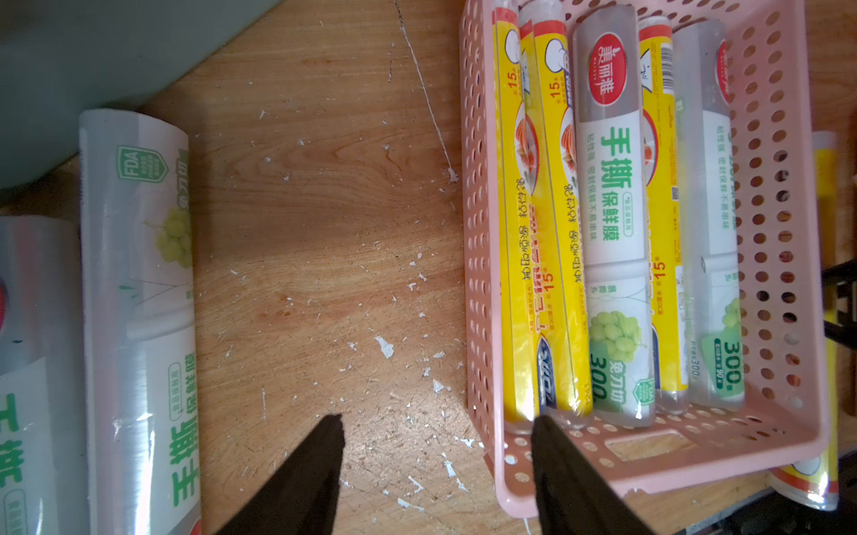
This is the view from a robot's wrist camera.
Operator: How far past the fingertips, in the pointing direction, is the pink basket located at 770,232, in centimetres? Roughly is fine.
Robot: 16 cm
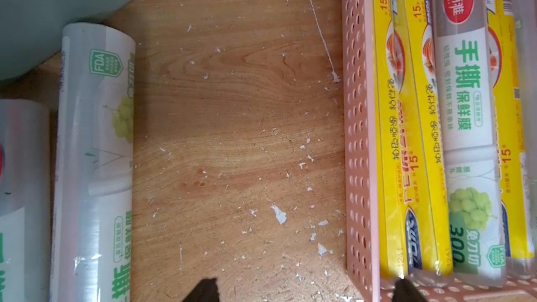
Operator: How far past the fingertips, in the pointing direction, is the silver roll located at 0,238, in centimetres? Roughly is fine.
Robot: 7 cm
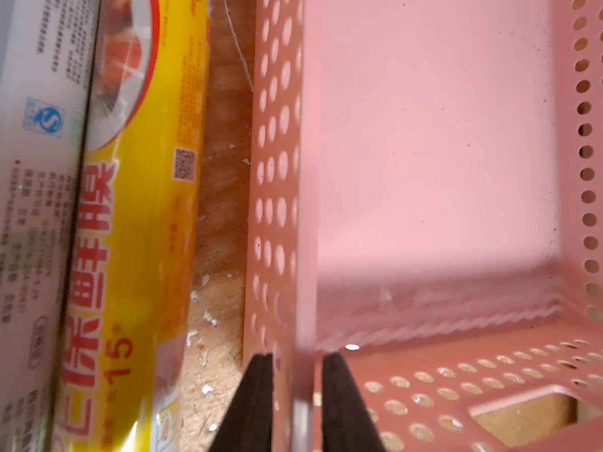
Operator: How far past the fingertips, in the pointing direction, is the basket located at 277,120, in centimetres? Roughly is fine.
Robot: 5 cm
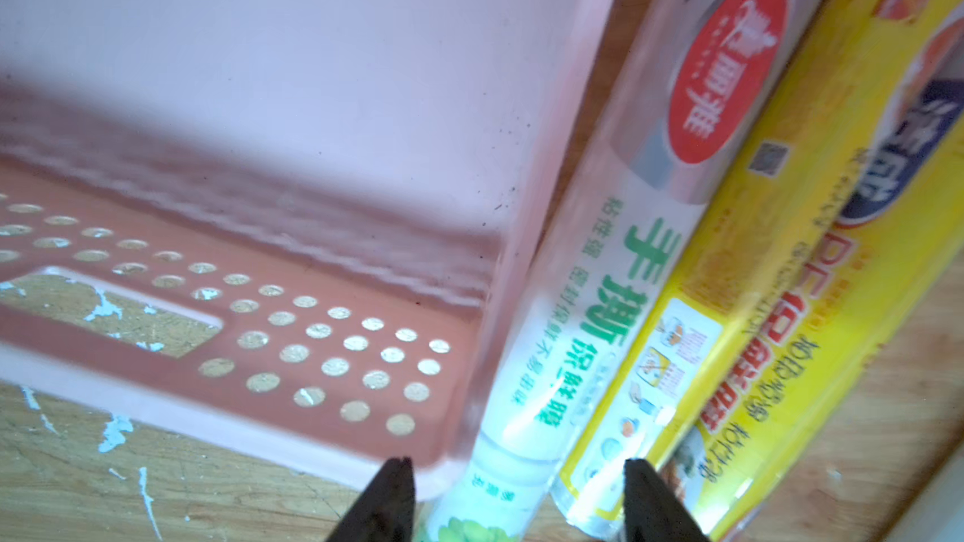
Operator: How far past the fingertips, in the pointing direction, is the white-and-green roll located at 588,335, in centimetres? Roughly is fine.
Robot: 5 cm
